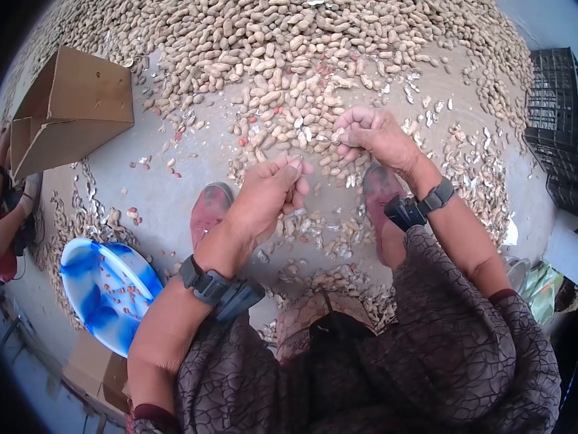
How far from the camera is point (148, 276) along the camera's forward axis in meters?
0.440

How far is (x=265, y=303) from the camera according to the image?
0.529 m

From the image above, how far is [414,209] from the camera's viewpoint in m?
0.261

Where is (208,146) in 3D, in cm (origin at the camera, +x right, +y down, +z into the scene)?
(-16.3, -13.9, 41.1)

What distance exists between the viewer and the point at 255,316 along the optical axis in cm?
55.0

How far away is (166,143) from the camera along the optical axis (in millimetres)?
397

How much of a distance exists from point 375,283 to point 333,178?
30.0cm

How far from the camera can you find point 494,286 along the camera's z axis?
0.182 meters

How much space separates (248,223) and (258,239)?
0.027 meters

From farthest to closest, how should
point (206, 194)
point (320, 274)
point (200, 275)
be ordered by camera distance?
point (320, 274)
point (206, 194)
point (200, 275)

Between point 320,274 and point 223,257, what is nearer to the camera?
point 223,257

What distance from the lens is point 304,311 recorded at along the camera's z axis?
18.19 inches

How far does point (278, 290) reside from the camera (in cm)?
51.5

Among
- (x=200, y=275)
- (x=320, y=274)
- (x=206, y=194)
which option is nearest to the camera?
(x=200, y=275)

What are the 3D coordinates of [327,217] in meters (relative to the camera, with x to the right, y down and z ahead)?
(0.081, 0.001, 0.469)

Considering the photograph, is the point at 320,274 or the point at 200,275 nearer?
the point at 200,275

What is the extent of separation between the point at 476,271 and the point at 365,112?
0.269 m

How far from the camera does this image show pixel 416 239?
9.04 inches

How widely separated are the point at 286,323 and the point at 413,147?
17.34 inches

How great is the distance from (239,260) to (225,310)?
7.1 cm

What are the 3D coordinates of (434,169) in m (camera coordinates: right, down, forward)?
(0.185, -0.062, 0.237)

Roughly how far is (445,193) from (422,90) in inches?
12.14

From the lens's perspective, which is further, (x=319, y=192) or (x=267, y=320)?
(x=267, y=320)
